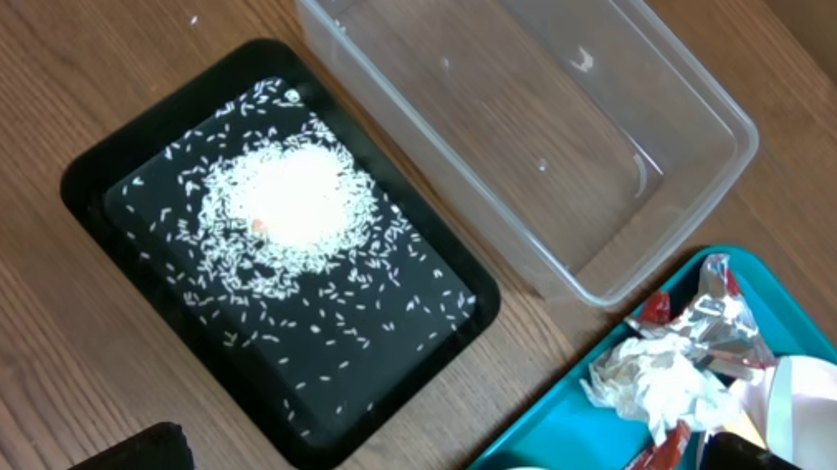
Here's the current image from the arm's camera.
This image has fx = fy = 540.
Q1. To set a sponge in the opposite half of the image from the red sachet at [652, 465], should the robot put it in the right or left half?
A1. left

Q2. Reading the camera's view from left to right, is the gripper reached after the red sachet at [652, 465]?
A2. no

